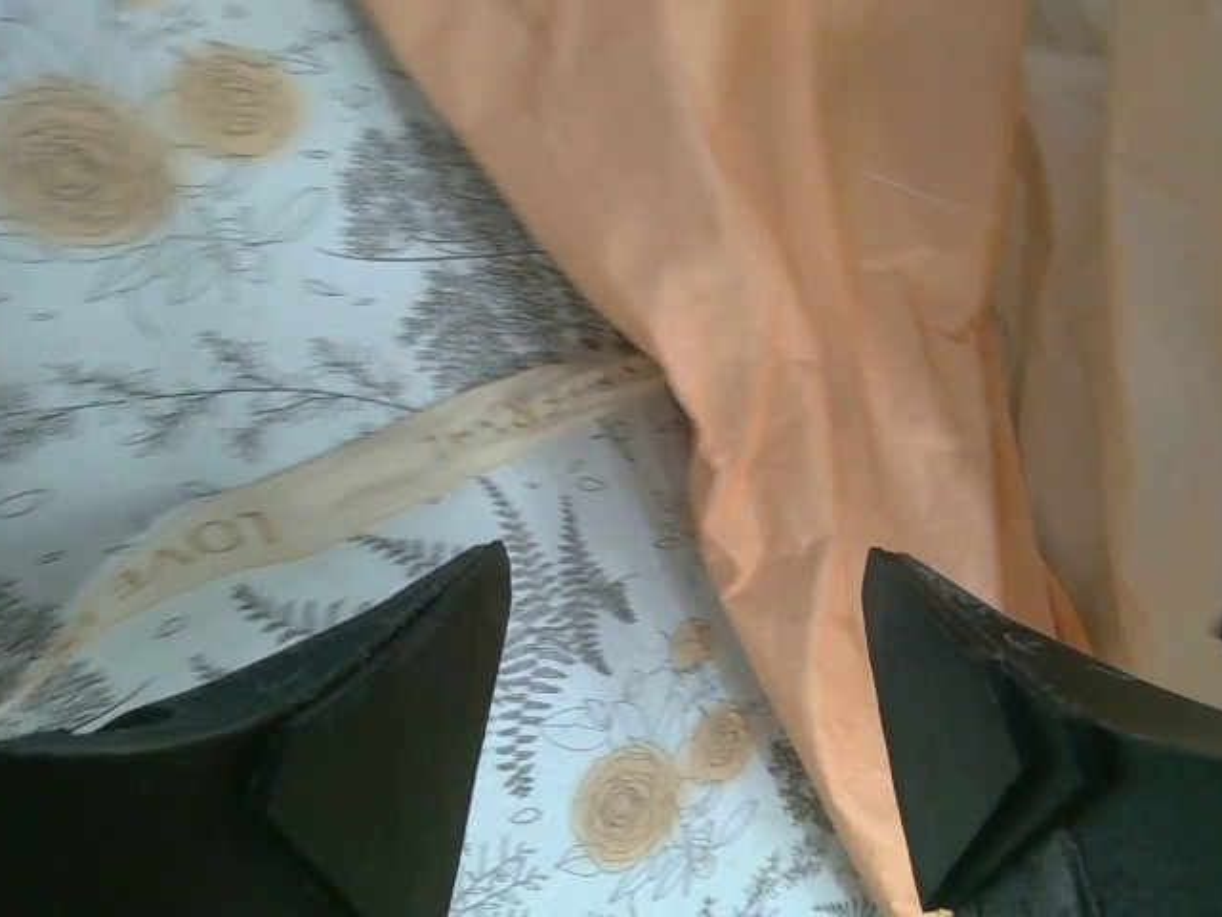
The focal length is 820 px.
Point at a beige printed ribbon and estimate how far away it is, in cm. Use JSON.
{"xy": [275, 520], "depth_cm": 21.8}
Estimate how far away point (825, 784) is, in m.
0.283
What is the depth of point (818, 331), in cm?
25.3
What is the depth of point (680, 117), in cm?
19.9
